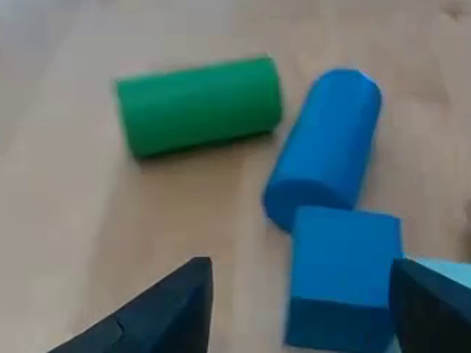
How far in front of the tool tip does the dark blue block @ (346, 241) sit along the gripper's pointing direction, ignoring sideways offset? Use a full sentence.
In the pointing direction, the distance still to close between the jaws and the dark blue block @ (346, 241) is 1.8cm.
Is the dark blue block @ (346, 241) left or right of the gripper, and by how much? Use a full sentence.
I need to move sideways to line up with the dark blue block @ (346, 241), and the move is 1.3cm to the right.
